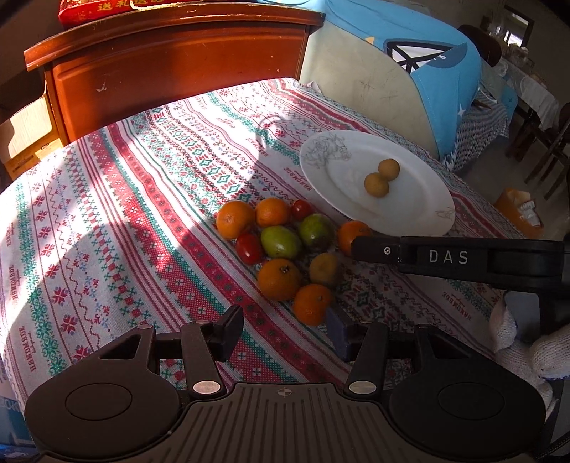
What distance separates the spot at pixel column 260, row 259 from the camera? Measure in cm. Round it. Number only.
20
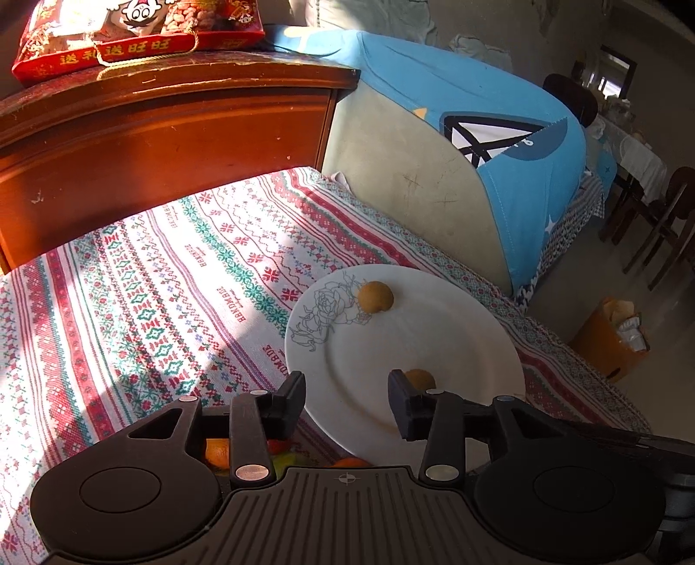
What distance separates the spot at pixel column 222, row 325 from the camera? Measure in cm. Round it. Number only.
24
